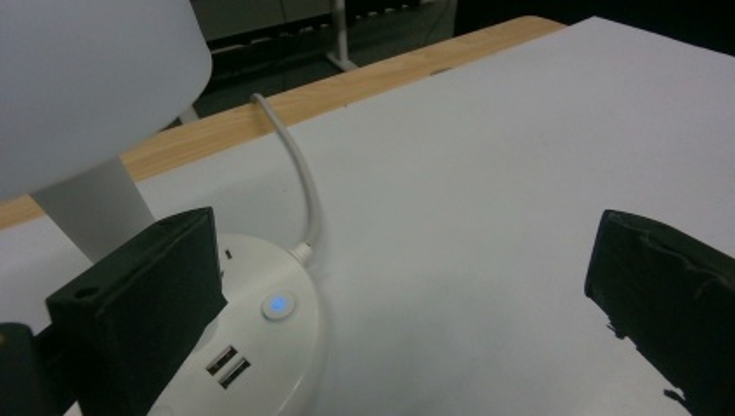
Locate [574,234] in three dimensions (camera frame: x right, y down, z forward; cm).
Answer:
(13.3, 1.7, 24.1)

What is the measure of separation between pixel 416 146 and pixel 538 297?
0.501ft

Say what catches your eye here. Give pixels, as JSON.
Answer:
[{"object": "white cable", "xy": [307, 189]}]

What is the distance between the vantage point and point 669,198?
0.858 feet

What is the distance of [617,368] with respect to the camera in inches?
7.14

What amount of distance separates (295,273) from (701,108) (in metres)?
0.393

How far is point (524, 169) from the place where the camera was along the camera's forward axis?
28.7 centimetres

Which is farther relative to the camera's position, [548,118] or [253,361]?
[548,118]

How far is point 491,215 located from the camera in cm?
25.5

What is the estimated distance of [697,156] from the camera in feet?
0.960

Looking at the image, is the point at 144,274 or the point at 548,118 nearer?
the point at 144,274

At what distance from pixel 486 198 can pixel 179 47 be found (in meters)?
0.221

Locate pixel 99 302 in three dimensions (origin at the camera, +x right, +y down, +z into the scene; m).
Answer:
(-0.040, 0.014, 0.056)

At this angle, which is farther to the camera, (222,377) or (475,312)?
(475,312)

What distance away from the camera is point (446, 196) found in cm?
26.8

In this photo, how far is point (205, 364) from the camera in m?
0.157

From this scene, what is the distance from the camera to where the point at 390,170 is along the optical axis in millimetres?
290

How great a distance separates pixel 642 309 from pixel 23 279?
0.305 metres
